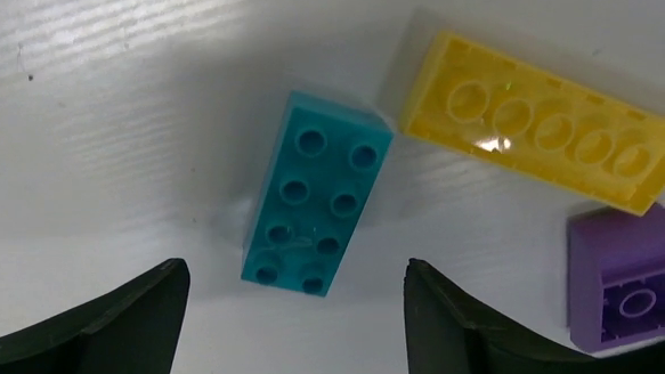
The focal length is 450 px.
Is my end effector aligned on the purple brick seen at [615, 246] inside 0.05m?
Options: Yes | No
No
